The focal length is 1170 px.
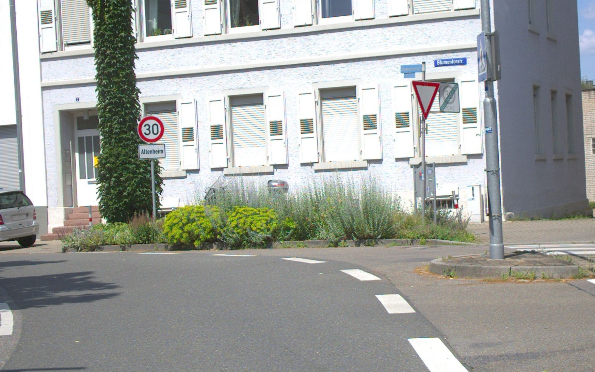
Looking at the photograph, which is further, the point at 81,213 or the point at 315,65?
the point at 81,213

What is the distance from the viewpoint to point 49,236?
3310 centimetres

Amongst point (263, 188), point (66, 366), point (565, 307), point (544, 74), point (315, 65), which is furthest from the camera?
point (544, 74)

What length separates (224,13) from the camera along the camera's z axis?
102ft

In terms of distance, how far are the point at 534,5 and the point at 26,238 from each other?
14.7 m

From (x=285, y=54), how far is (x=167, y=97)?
365 centimetres

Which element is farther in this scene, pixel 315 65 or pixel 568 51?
pixel 568 51

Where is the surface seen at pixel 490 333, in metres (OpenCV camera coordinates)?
(1.58, 1.20, 9.58)

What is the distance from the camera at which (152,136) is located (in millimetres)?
25500

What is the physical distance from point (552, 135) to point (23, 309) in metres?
22.8

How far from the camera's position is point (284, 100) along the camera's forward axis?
99.6ft

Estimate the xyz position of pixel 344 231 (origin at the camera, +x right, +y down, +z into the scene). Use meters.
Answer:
(0.90, 0.87, 22.16)

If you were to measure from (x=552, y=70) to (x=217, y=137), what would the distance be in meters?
9.72

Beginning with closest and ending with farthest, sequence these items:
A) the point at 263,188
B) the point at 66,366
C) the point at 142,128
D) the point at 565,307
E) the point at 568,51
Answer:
the point at 66,366 < the point at 565,307 < the point at 263,188 < the point at 142,128 < the point at 568,51

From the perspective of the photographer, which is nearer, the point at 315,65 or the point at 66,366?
the point at 66,366

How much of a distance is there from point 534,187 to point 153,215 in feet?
33.6

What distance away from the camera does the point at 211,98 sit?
31.2m

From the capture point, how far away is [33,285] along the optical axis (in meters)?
15.6

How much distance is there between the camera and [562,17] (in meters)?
35.0

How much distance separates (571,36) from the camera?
3544 centimetres

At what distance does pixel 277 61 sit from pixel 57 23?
6.86 meters

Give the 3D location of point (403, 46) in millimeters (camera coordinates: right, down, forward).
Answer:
(2664, -3458, 29187)

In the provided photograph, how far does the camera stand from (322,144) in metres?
30.0
